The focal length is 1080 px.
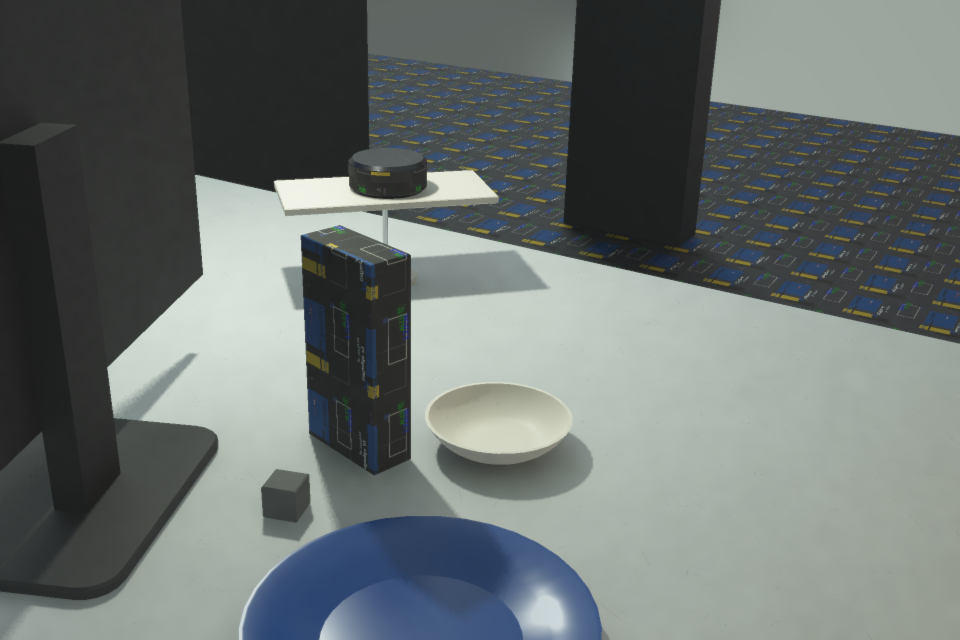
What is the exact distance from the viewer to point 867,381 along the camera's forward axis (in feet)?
3.371

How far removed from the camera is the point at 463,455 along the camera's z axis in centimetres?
85.3

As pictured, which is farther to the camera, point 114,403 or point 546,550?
point 114,403

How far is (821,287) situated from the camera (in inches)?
114.53

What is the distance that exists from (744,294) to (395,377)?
84.91 inches

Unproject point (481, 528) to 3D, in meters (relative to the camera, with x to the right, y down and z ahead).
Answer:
(0.001, 0.146, 0.758)

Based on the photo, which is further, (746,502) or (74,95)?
(746,502)

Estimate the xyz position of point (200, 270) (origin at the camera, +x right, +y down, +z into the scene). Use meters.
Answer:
(-0.265, -0.047, 1.028)

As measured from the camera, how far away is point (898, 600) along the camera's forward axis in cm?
72.7

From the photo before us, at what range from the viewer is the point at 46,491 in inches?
31.62

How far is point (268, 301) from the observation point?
1167 millimetres

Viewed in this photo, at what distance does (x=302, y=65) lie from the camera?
120.37 inches

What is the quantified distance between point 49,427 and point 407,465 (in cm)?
27.1

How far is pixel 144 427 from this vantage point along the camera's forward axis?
89.3cm

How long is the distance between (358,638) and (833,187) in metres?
3.434

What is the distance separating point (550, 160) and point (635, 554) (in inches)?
131.09

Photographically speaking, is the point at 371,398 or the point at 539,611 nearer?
the point at 539,611
